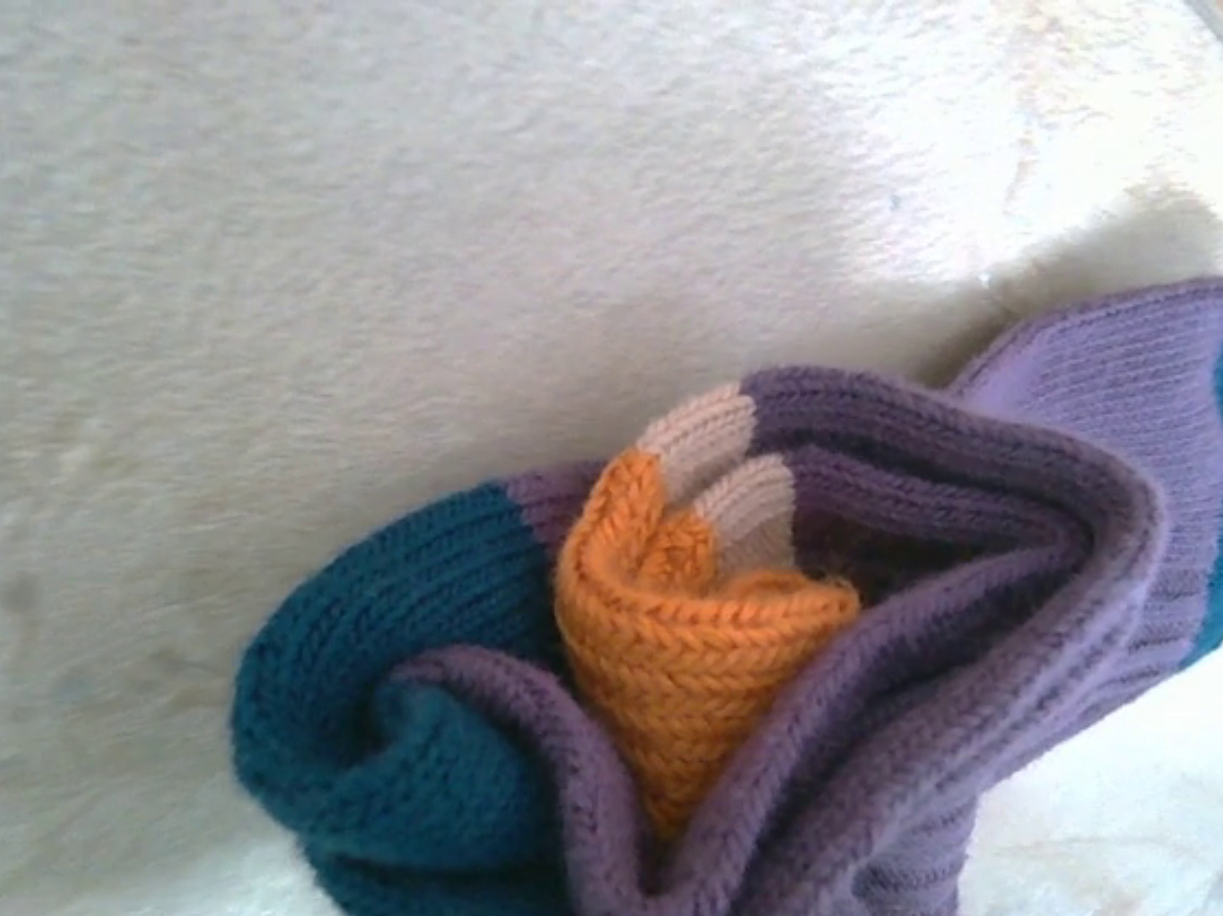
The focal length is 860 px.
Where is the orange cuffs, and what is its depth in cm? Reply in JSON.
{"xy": [691, 636], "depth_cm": 7.2}
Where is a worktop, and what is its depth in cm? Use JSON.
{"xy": [266, 264], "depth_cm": 6.8}
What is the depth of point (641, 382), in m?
0.090
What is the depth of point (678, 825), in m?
0.074
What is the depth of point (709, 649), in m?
0.073
